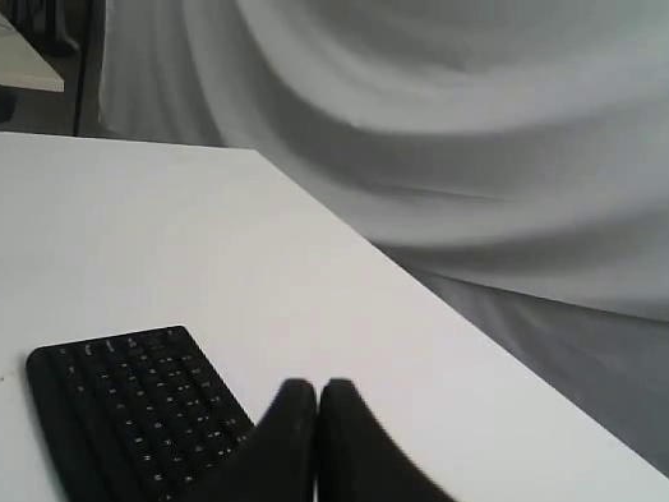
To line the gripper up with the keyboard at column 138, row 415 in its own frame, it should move 13.0cm left and 19.4cm down.
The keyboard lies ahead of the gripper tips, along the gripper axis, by 32.1cm.
